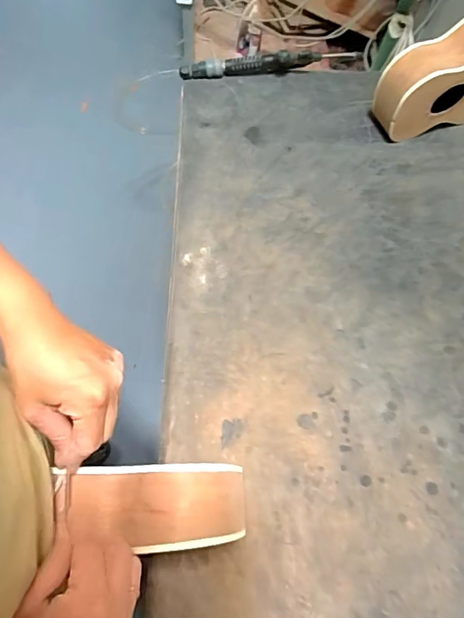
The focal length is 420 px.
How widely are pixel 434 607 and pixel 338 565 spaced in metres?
0.098

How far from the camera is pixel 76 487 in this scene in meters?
0.370

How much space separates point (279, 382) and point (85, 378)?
0.274 metres

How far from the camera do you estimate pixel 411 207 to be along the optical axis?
62.6cm

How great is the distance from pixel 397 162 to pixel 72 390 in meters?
0.587

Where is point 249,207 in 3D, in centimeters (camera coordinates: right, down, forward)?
(2.4, -15.1, 60.7)

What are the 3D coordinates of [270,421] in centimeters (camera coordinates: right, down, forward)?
(4.4, 12.9, 51.5)

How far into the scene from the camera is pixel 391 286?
58.2 centimetres

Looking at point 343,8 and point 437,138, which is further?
point 343,8

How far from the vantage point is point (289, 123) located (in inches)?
26.58

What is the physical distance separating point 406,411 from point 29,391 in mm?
423

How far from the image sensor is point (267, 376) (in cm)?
53.3

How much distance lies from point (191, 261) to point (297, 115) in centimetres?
32.4

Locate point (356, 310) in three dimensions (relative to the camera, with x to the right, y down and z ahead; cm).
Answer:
(16.3, -0.2, 56.7)

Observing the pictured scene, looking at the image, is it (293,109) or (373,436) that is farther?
(293,109)

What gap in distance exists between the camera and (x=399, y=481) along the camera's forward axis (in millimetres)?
504

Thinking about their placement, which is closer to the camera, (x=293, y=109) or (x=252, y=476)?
(x=252, y=476)

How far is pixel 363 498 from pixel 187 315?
290 mm

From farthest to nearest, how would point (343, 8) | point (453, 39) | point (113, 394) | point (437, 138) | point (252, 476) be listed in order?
1. point (343, 8)
2. point (437, 138)
3. point (453, 39)
4. point (252, 476)
5. point (113, 394)

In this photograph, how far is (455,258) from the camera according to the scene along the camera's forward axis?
0.599 m

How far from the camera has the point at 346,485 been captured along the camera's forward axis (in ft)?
1.638

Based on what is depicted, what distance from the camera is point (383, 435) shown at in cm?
52.0

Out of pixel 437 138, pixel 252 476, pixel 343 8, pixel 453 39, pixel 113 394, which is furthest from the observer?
pixel 343 8
